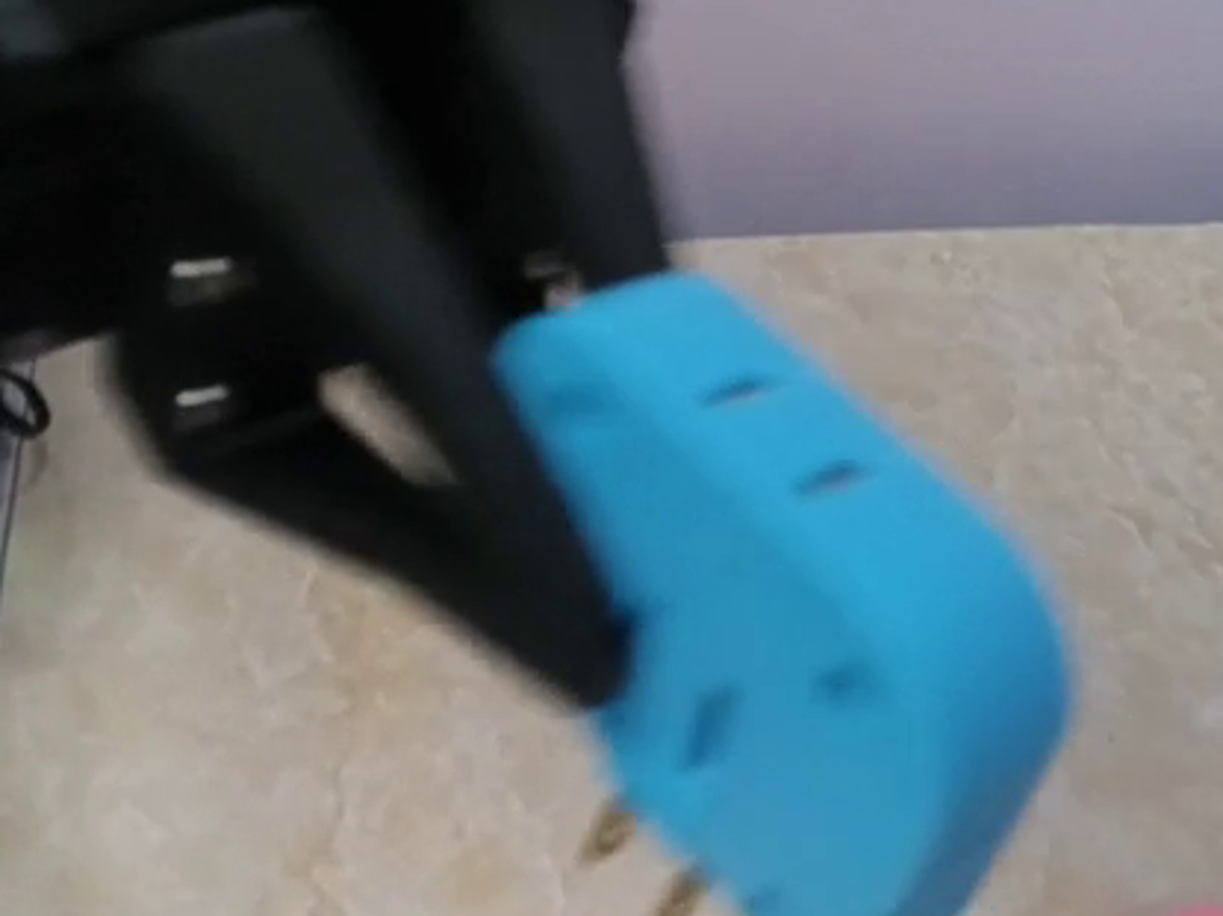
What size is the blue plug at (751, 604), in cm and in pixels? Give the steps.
Physical size ≈ 6.7 cm
Edges: (500, 345), (994, 855)
Apparent size = √((994 − 500)² + (855 − 345)²) = 710 px
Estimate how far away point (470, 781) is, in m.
0.50
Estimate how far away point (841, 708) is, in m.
0.12
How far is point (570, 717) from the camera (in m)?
0.52
